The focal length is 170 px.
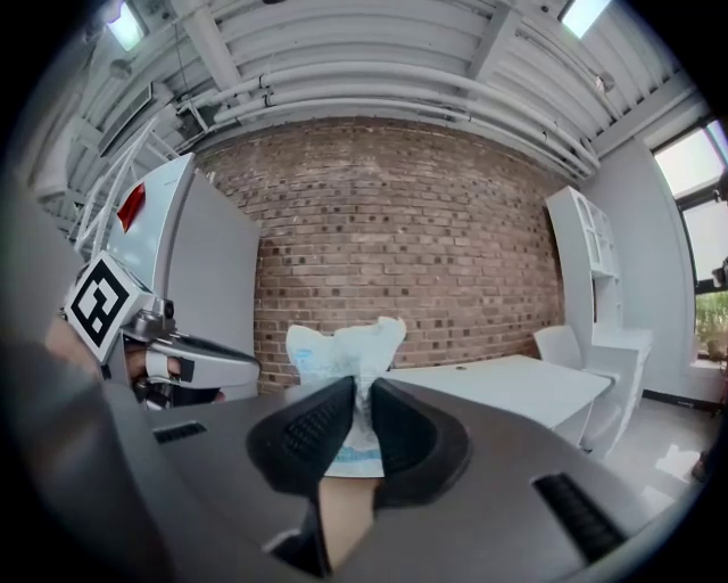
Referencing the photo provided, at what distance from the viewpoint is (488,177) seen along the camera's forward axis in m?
0.996

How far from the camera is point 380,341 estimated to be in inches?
4.37

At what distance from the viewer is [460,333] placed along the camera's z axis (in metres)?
0.888

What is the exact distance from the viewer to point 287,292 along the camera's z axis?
0.872m

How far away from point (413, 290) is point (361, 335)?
824 mm

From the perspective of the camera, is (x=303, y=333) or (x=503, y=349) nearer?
(x=303, y=333)

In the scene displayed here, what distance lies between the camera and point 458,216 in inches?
37.31

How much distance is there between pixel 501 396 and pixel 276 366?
104.0cm

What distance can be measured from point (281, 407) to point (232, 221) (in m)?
0.818

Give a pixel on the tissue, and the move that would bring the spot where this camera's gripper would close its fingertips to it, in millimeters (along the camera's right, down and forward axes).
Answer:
(340, 349), offset (-10, -16, 6)

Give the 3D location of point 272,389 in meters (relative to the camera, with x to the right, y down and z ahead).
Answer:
(-0.527, 0.541, 0.823)

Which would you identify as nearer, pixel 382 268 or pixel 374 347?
pixel 374 347

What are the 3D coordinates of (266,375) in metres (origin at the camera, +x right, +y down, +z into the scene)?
(-0.555, 0.455, 0.829)

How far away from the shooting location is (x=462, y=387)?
0.597 metres

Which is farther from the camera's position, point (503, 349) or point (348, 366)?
point (503, 349)

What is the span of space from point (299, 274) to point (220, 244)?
41.8 cm

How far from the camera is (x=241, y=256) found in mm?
680

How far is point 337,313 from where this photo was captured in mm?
873
